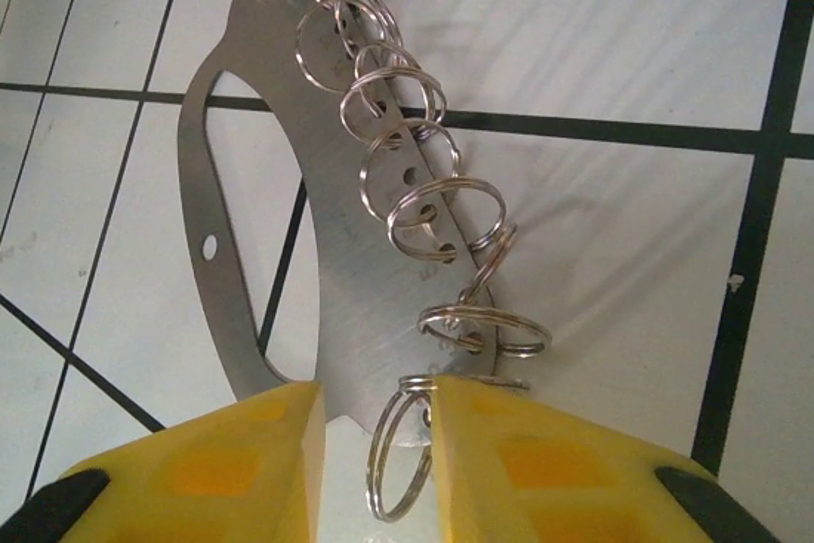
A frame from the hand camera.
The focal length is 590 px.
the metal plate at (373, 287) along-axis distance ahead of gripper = 4cm.
